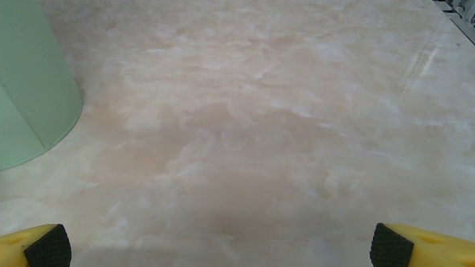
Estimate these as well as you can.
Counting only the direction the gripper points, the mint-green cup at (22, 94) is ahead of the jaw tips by 11.2 cm.
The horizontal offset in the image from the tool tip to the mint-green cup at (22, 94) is 12.2 cm to the left.
